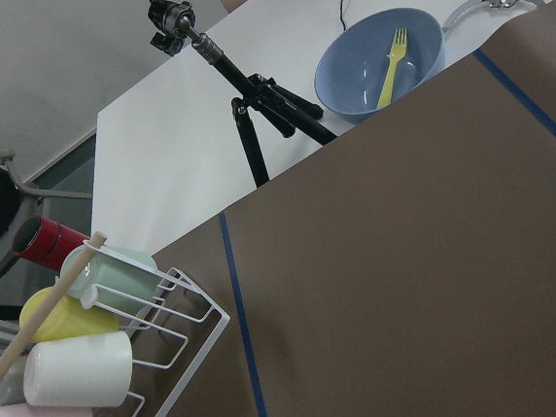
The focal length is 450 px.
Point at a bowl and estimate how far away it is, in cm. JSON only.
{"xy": [351, 71], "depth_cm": 71.4}
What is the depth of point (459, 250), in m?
0.443
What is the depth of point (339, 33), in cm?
87.3
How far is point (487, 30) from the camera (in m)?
0.689
